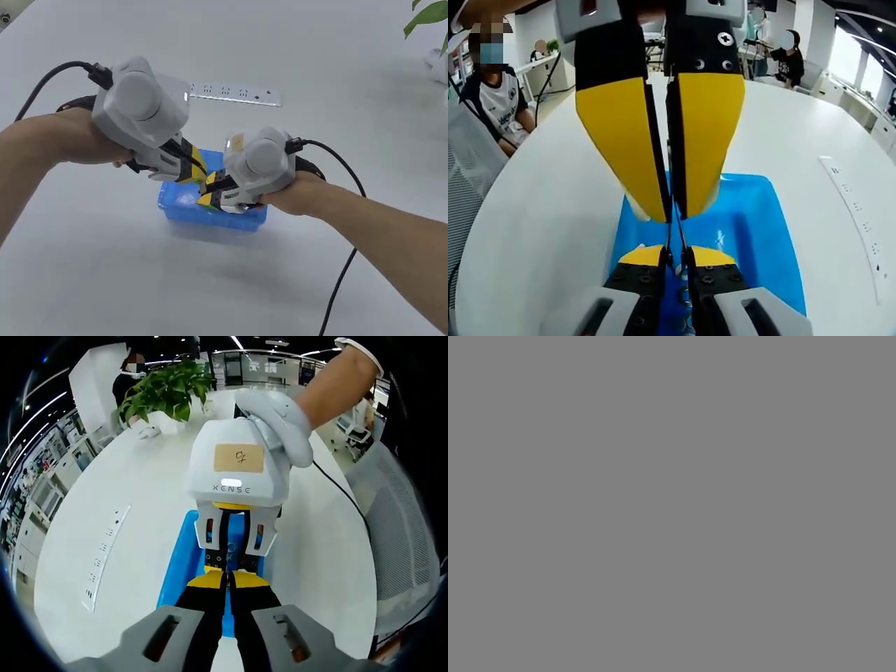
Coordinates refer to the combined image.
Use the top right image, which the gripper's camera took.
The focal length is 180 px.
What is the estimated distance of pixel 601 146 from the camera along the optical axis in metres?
0.049

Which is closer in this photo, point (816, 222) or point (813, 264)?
point (813, 264)

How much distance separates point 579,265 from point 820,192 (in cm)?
31.5

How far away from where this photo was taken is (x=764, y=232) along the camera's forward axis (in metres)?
0.131

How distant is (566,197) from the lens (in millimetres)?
185

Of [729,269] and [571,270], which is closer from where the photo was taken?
[729,269]

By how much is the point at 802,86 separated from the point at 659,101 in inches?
78.43

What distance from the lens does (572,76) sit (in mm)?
2666

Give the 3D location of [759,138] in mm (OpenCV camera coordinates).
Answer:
(153, -53, 285)

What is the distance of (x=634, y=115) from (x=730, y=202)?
0.145 meters

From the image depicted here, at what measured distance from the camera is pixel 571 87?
272.0 cm

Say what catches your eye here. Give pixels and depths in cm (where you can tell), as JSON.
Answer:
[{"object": "tweezers", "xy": [681, 228]}, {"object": "blue container", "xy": [762, 239], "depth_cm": 13.2}]

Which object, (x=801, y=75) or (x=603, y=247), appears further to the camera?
(x=801, y=75)

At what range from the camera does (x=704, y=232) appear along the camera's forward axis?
16.0 centimetres

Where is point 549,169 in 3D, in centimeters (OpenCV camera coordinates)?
(-17.8, 0.2, 21.6)

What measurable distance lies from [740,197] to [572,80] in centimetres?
359.8

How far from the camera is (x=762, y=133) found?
11.75 inches

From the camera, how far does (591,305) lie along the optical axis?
0.045 metres
